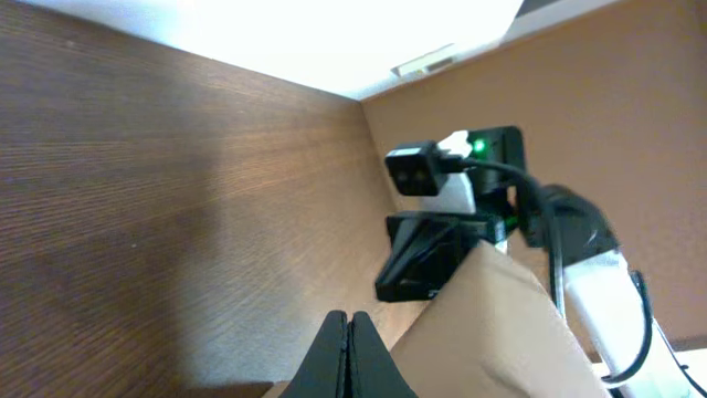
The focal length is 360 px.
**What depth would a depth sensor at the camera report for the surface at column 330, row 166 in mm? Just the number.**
582

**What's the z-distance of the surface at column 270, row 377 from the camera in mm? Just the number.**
314

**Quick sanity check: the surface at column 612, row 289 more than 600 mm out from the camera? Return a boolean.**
False

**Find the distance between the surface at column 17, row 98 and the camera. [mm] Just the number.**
193

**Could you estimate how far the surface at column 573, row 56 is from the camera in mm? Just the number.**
757

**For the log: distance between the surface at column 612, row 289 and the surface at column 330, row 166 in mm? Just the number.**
400

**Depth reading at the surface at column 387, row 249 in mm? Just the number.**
742

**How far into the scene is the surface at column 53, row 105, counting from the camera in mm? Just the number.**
209

